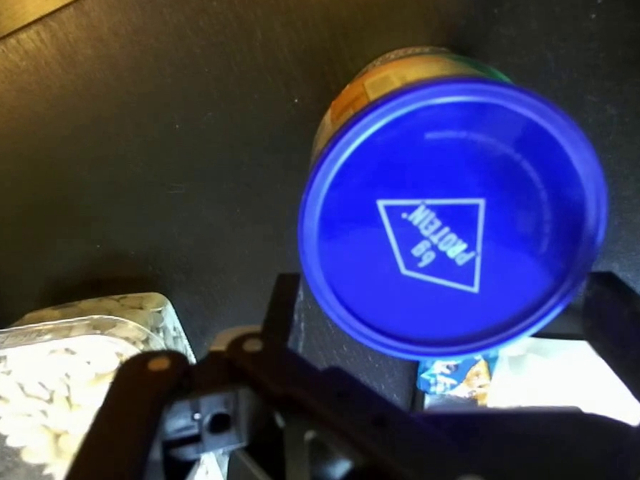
### What's the blue lid seen at (x=451, y=214)'s width? Give it in cm. Just the number.
8.7

### Along the viewing direction, how far away is the blue lid seen at (x=451, y=214)? Give it in cm. Just the number.
15.2

